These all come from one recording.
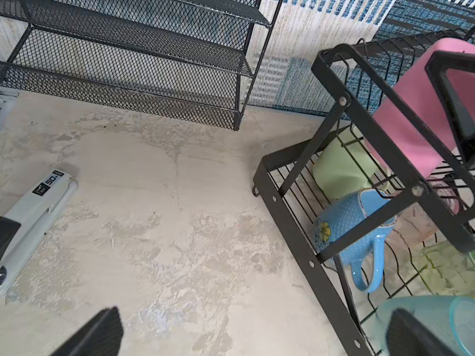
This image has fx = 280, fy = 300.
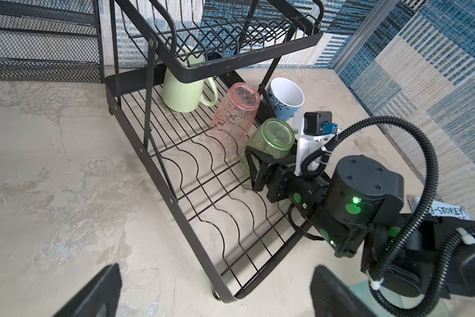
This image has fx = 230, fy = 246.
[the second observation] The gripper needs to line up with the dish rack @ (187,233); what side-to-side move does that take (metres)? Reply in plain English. To be in line with the dish rack @ (187,233), the fingertips should slide 0.044 meters left.
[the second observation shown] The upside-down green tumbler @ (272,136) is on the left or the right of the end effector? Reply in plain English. The upside-down green tumbler @ (272,136) lies to the gripper's right.
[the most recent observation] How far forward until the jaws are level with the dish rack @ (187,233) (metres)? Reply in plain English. The forward distance from the fingertips along the gripper's axis to the dish rack @ (187,233) is 0.187 meters.
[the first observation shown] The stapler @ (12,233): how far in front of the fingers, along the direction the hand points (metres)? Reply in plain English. The along-axis distance from the fingertips to the stapler @ (12,233) works out to 0.182 meters.
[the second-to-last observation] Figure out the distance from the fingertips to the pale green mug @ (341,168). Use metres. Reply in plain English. The pale green mug @ (341,168) sits 0.367 meters from the gripper's fingertips.
